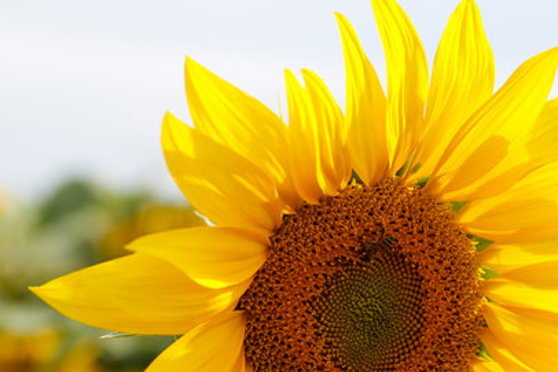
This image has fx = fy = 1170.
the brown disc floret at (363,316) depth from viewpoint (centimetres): 48.1
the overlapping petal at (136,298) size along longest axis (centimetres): 7.0
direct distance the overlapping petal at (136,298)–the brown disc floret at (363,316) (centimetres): 10.9
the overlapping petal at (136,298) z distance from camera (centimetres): 40.6
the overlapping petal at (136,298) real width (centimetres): 2.7
